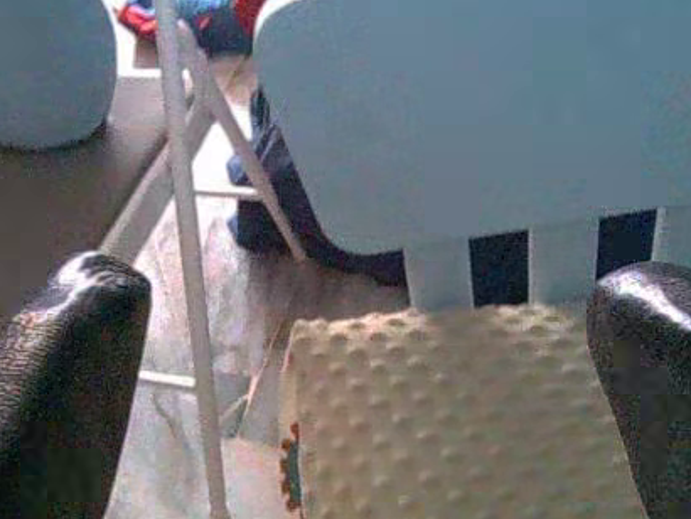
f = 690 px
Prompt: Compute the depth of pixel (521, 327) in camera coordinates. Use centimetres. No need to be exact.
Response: 48 cm

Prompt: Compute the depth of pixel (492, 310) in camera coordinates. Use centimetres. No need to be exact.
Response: 50 cm

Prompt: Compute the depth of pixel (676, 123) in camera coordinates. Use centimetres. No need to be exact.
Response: 43 cm

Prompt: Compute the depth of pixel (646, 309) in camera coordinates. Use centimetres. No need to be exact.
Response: 9 cm

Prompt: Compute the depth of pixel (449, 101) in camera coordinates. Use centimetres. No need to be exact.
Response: 41 cm

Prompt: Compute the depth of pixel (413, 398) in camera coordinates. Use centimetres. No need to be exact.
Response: 45 cm

